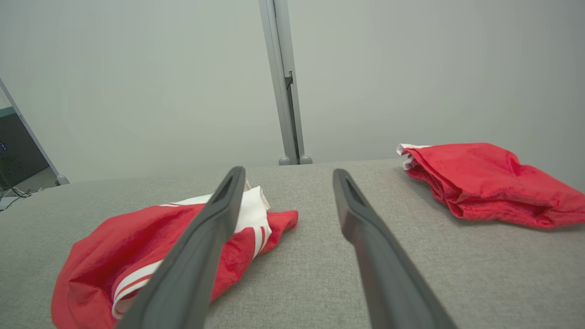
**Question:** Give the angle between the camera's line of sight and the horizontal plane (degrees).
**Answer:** 27°.

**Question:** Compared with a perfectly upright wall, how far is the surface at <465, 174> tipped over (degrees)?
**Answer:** 85°.

